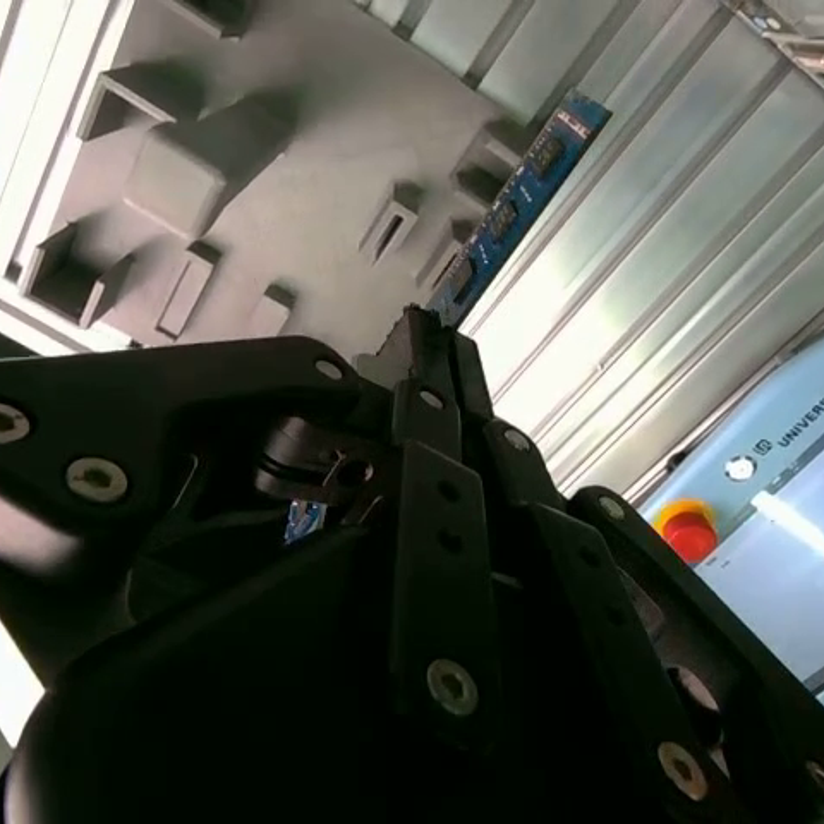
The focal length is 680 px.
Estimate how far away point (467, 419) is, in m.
0.135
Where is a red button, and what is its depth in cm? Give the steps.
Position in the image: (689, 533)
Opposite edges: (675, 516), (709, 555)
Size in the image = √((709 - 675)² + (555 - 516)²) = 52 px
Real size ≈ 3.0 cm
Distance = focal length × real size / size in the image = 680 × 3.0 / 52 = 39.2 cm
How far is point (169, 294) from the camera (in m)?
0.374
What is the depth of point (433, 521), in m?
0.090
